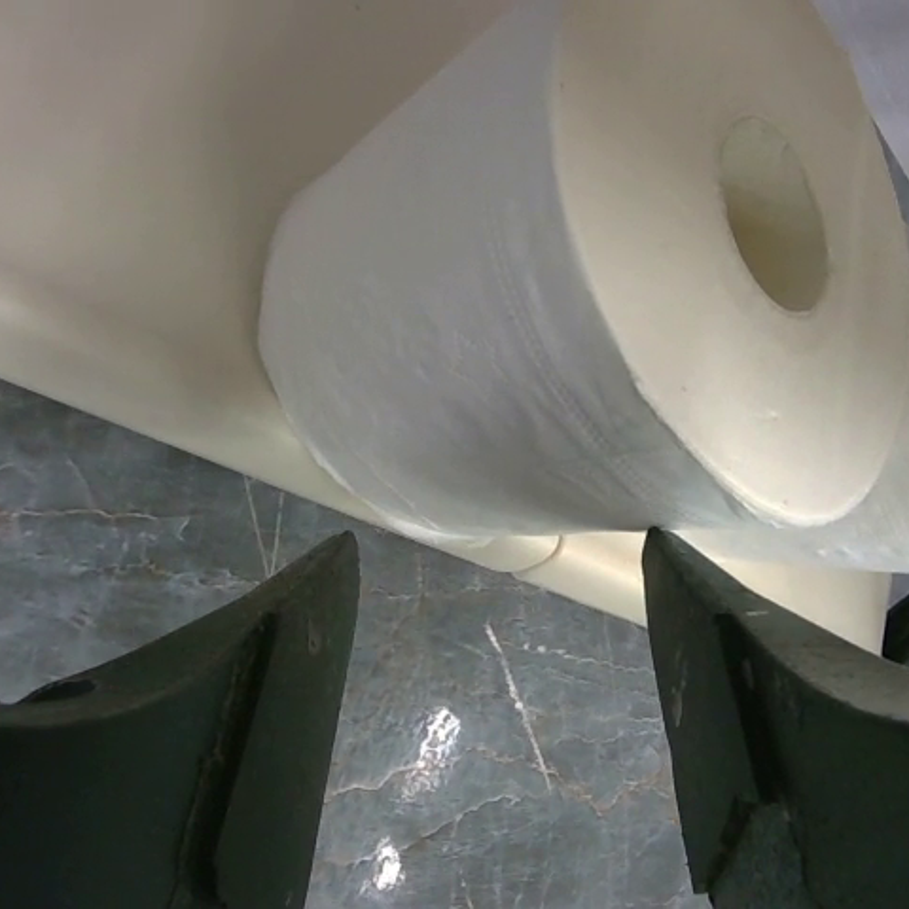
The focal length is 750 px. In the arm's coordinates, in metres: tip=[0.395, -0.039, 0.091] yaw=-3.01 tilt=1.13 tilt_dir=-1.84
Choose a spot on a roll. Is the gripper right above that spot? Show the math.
Roll: at (597, 292)
Where the gripper would land: (324, 547)
Gap right in the image ≈ -0.022 m (as if seen from straight overhead; perspective puts the point's pixel right of the landing spot)
Gap up in the image ≈ 0.035 m
Image right, in the arm's axes = (cos(yaw), sin(yaw)) = (cos(-3.01), sin(-3.01)) = (-0.991, -0.131)
Image up, in the arm's axes = (-sin(yaw), cos(yaw)) = (0.131, -0.991)
Move = gap right · image right + gap up · image up = -0.022 · (-0.991, -0.131) + 0.035 · (0.131, -0.991) = (0.026, -0.032) m
Target = tip + move = (0.395, -0.039) + (0.026, -0.032) = (0.421, -0.071) m
Length of the move = √(0.026² + (-0.032)²) = 0.041 m
Lined up (within 0.02 m)? 0.041 ≥ 0.02, so no
